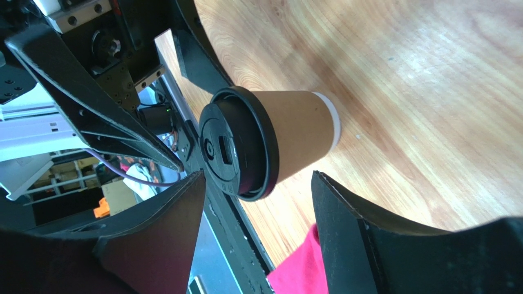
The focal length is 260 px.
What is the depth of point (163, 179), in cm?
78.4
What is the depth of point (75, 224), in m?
3.545
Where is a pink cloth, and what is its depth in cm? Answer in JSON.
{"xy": [296, 278], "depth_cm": 30.6}
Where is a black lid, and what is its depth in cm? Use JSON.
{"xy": [238, 143], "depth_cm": 17.2}
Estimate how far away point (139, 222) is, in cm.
7.8
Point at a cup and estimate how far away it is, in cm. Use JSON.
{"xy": [271, 130], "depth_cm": 17.6}
